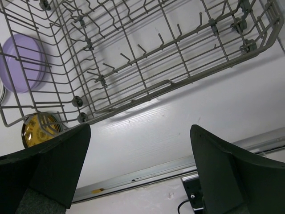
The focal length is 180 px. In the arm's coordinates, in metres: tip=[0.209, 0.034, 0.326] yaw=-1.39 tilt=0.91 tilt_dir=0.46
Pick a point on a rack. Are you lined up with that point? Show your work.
Rack: at (134, 53)
Going straight down, the gripper lands at: (187, 112)
Error right in the image ≈ -0.139 m
Error up in the image ≈ 0.158 m
Image right, in the arm's axes = (cos(yaw), sin(yaw)) = (cos(-1.39), sin(-1.39)) = (0.180, -0.984)
Image up, in the arm's axes = (-sin(yaw), cos(yaw)) = (0.984, 0.180)
Move = error right · image right + error up · image up = -0.139 · (0.180, -0.984) + 0.158 · (0.984, 0.180) = (0.130, 0.165) m
Goal = tip + move = (0.209, 0.034) + (0.130, 0.165) = (0.339, 0.199) m
Distance to move = √(0.130² + 0.165²) = 0.210 m
Lined up (within 0.02 m)? 0.210 ≥ 0.02, so no
